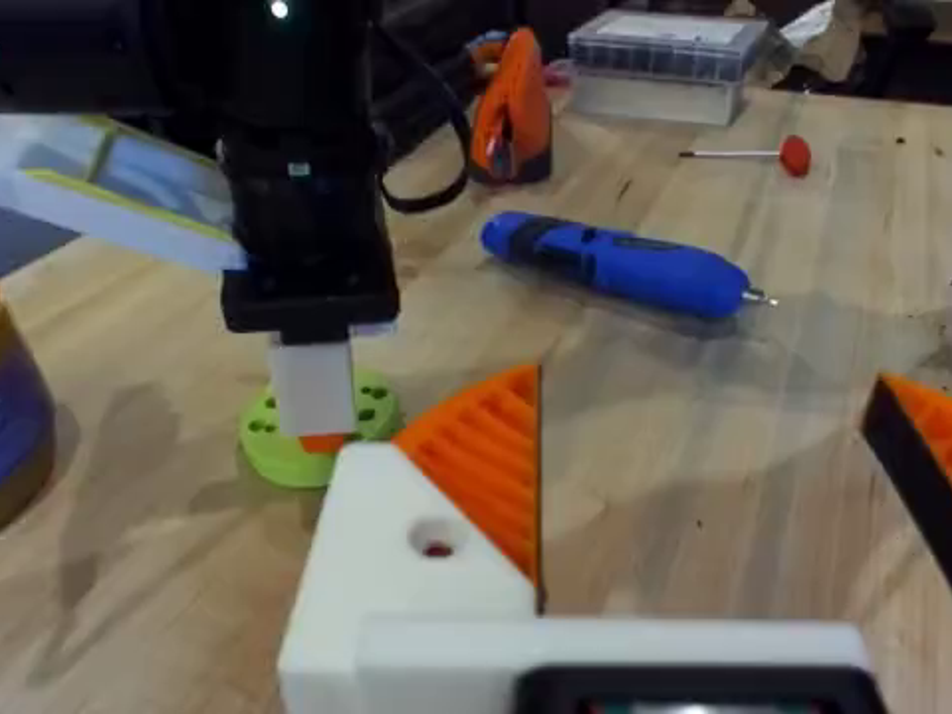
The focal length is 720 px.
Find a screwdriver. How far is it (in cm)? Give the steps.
Pixel: (613, 262)
Edge pixels: (481, 237), (751, 294)
Size in the image = √((751 - 481)² + (294 - 237)²) = 276 px
True size ≈ 20.6 cm
Distance = focal length · true size / size in the image = 720 · 20.6 / 276 = 53.7 cm
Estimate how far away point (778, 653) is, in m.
0.10
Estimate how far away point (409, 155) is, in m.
0.75
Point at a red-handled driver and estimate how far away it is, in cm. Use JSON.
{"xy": [752, 151], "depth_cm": 73.2}
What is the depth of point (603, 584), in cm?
33.5
